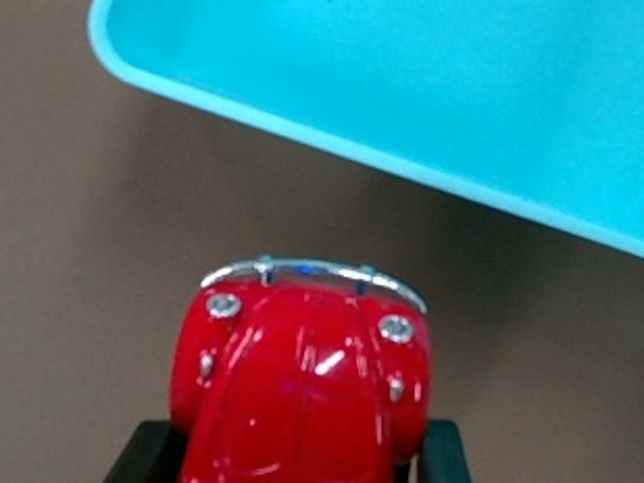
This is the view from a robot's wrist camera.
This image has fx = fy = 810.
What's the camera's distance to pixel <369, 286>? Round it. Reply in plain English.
16 cm or so.
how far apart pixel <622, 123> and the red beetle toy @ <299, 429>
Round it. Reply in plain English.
They're about 23 cm apart.
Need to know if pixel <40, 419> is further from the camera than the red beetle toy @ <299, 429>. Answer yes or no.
yes
